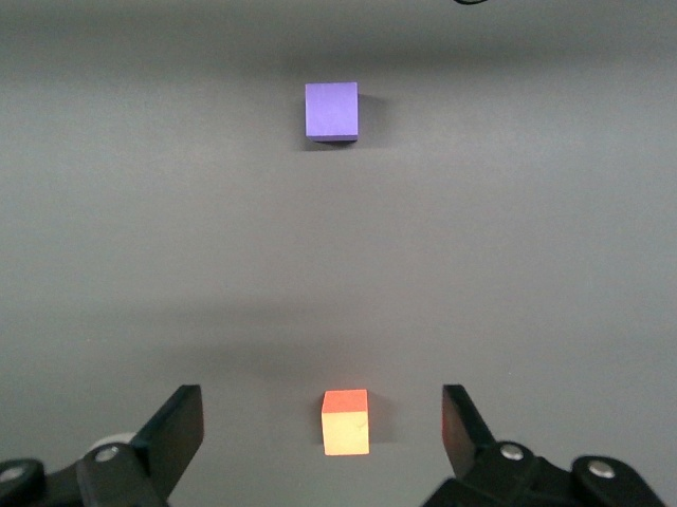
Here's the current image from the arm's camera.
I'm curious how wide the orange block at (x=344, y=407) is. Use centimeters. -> The orange block at (x=344, y=407): about 6.1 cm.
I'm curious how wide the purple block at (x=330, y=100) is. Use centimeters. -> The purple block at (x=330, y=100): about 6.0 cm.
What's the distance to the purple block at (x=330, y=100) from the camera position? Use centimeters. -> The purple block at (x=330, y=100) sits about 48.1 cm away.
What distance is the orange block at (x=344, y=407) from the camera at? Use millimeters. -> Roughly 556 mm from the viewpoint.
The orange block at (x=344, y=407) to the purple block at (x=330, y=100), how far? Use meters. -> I'd say 0.397 m.
